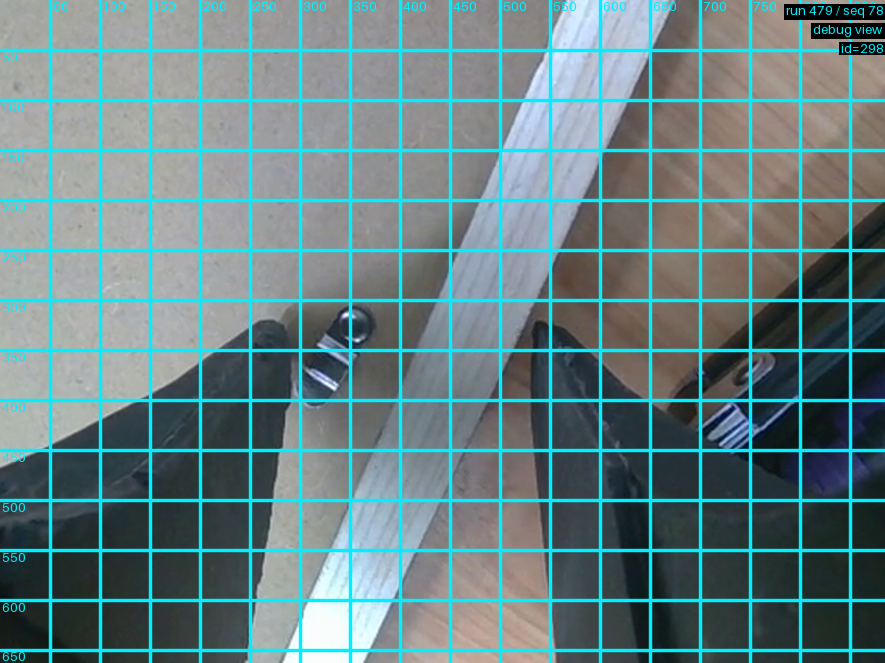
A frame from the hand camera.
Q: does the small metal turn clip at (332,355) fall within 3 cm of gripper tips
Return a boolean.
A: True
